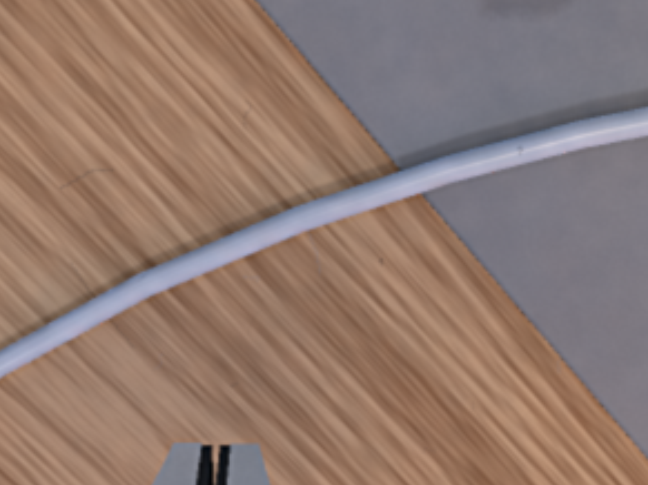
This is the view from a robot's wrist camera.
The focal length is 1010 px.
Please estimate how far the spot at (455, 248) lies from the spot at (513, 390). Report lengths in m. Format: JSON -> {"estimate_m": 0.036}
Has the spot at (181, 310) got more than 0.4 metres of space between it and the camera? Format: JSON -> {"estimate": false}
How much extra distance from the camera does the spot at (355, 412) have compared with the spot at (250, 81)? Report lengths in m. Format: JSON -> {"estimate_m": 0.029}
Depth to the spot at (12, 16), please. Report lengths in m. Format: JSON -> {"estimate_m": 0.188}
